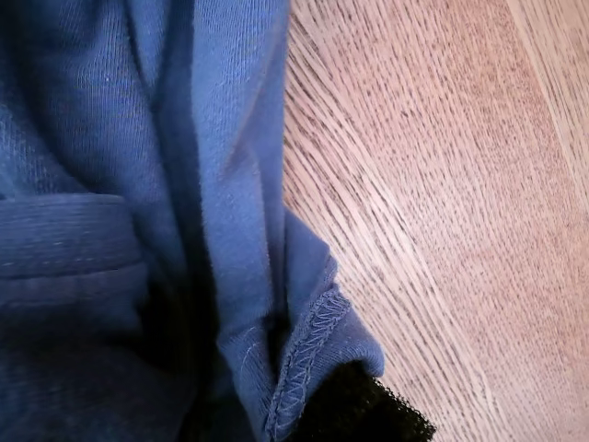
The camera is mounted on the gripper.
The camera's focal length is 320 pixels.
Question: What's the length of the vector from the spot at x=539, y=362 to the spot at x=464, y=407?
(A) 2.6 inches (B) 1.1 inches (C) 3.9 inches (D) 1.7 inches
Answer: (D) 1.7 inches

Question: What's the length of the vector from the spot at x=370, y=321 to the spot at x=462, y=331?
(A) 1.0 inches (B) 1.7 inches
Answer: (B) 1.7 inches

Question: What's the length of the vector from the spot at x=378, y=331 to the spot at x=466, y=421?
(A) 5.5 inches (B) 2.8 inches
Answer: (B) 2.8 inches

